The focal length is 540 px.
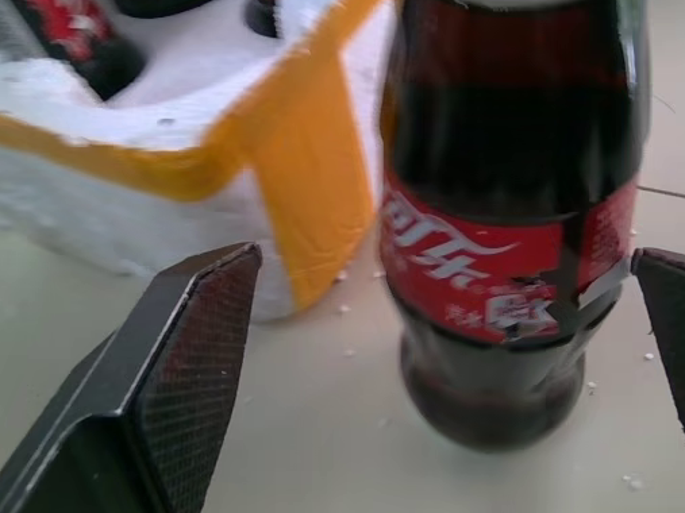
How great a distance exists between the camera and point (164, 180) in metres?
0.127

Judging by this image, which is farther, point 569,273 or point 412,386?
point 412,386

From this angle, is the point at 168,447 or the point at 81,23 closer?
the point at 168,447

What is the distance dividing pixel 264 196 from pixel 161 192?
1.03 inches

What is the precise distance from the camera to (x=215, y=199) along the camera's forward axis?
133 millimetres

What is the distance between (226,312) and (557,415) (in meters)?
0.126

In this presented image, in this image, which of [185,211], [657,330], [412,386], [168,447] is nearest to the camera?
[168,447]

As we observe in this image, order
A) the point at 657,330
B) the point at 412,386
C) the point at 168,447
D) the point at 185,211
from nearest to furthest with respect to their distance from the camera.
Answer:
the point at 168,447
the point at 657,330
the point at 185,211
the point at 412,386

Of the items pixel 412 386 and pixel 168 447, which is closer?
pixel 168 447

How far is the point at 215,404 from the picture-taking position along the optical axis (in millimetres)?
78

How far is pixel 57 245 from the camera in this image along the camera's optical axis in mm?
235

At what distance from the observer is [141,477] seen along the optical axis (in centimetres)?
6.2

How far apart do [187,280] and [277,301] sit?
110 mm

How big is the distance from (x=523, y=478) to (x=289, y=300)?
0.310 feet

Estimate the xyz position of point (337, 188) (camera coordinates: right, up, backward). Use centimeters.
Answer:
(-0.2, 2.3, -18.1)

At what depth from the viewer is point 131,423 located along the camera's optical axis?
5.8 cm

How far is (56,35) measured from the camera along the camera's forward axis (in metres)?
0.180

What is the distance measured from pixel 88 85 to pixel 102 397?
167 mm

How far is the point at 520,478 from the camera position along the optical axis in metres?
0.165

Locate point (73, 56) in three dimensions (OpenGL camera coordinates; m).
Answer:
(-0.094, 0.071, -0.187)

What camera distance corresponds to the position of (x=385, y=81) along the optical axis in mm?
92

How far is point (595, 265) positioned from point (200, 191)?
89mm

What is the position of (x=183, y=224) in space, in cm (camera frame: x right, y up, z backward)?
(-4.3, 0.9, -14.6)
